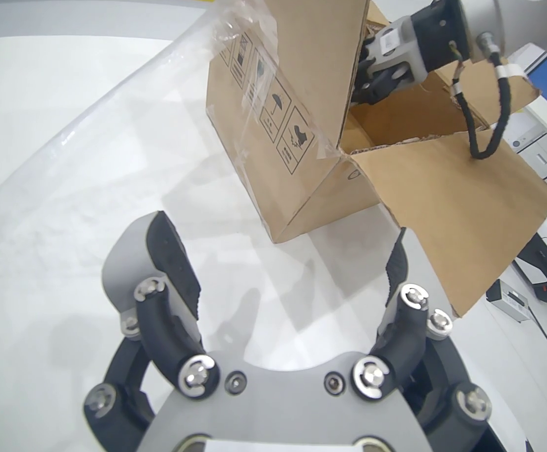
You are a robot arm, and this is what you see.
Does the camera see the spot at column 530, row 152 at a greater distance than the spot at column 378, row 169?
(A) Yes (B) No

A

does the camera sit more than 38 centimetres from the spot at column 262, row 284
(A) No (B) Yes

A

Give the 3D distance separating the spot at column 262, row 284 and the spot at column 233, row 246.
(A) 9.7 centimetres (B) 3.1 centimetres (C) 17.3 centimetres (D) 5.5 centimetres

D

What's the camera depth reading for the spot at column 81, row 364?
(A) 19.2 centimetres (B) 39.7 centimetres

A

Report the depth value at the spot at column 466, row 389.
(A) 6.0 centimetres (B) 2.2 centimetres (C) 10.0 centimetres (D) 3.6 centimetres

A

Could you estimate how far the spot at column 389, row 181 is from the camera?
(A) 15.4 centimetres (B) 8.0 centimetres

A

